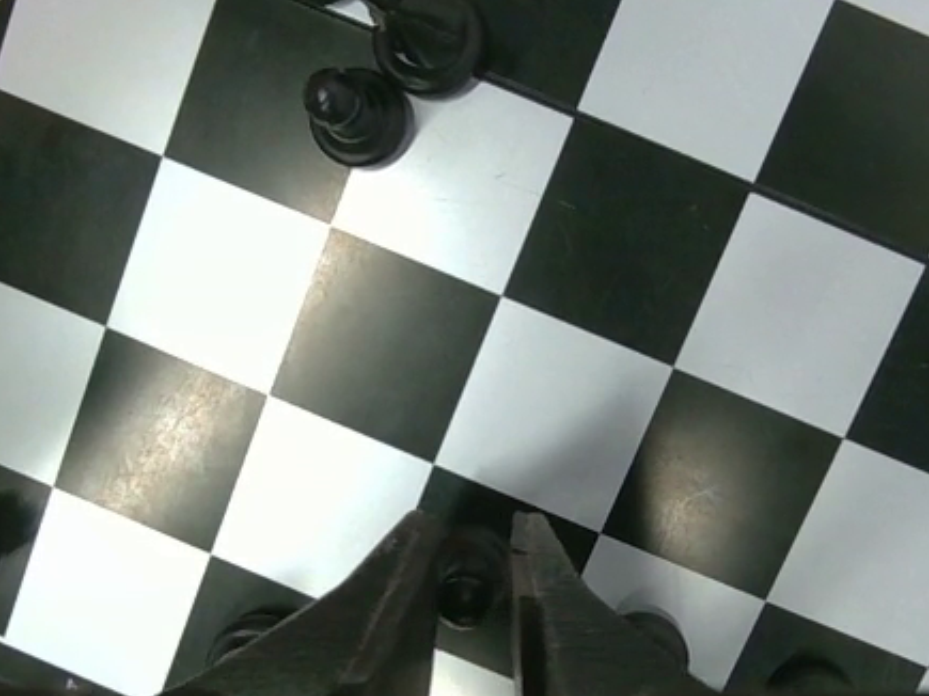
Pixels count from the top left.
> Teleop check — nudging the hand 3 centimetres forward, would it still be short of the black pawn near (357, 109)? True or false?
True
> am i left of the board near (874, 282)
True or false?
True
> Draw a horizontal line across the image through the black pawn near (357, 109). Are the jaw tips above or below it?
Below
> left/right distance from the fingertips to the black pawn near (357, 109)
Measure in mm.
17 millimetres left
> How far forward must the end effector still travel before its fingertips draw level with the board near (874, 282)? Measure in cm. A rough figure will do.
About 3 centimetres
